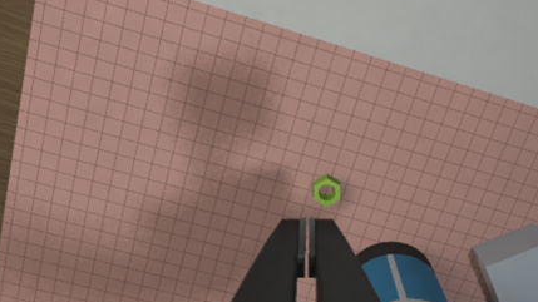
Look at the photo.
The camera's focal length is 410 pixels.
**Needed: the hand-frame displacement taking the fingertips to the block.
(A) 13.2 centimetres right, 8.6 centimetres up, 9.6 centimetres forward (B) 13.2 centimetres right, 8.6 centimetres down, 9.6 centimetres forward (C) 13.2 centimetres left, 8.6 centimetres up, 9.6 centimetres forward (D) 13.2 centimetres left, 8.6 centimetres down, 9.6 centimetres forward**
(B)

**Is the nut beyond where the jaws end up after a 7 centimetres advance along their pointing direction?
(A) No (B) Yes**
(B)

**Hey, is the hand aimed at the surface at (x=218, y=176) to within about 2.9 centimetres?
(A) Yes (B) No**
(B)

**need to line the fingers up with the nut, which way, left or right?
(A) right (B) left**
(A)

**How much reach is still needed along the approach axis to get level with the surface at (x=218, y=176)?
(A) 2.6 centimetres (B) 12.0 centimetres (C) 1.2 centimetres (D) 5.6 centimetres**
(B)

